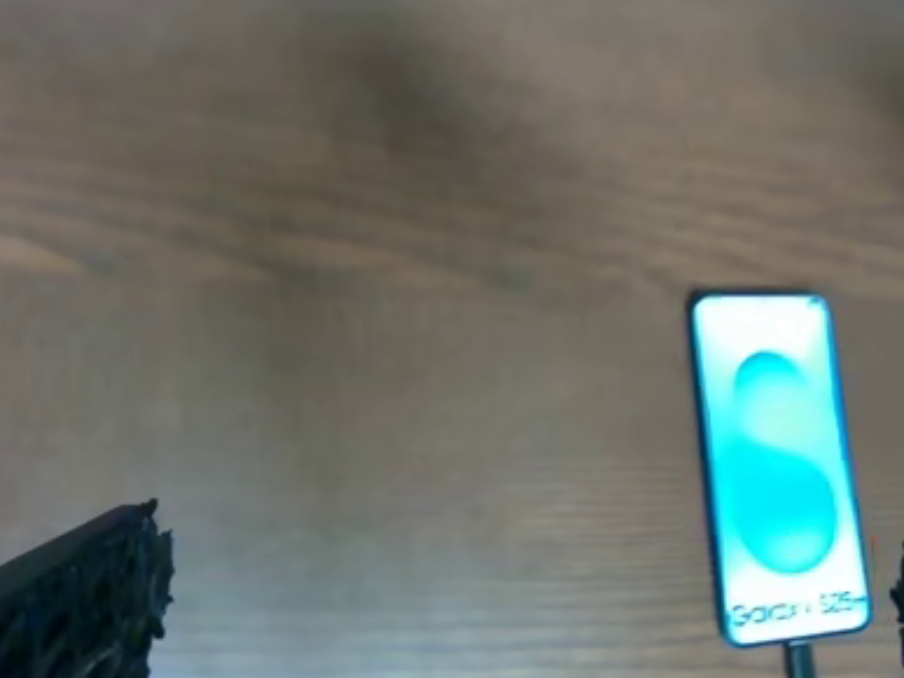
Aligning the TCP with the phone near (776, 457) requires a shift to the right.
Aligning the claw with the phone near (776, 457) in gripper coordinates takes 4 inches right and 6 inches down.
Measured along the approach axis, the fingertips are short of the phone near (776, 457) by 8 inches.
